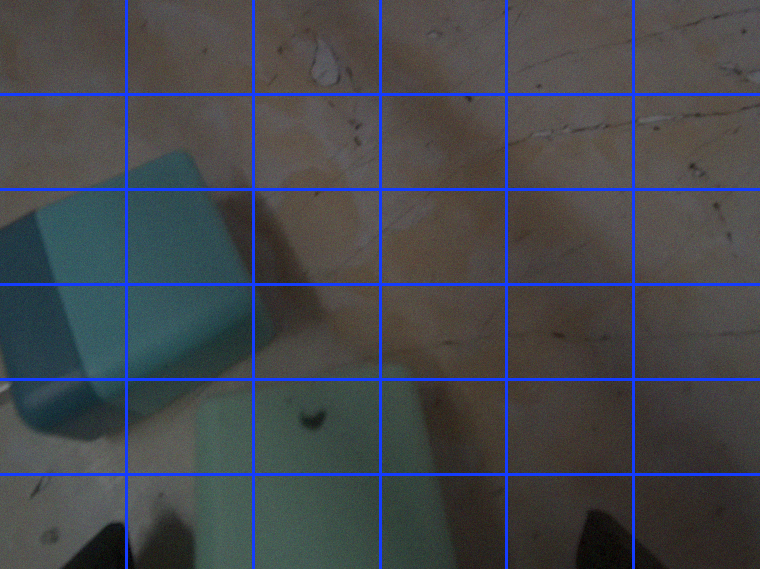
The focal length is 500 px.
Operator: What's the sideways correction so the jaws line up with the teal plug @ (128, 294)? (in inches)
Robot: left 1.6
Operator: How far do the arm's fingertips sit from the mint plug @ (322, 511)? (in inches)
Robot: 0.9
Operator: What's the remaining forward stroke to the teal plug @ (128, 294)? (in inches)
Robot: 0.7
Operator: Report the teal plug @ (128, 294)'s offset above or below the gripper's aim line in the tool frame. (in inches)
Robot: up 1.7
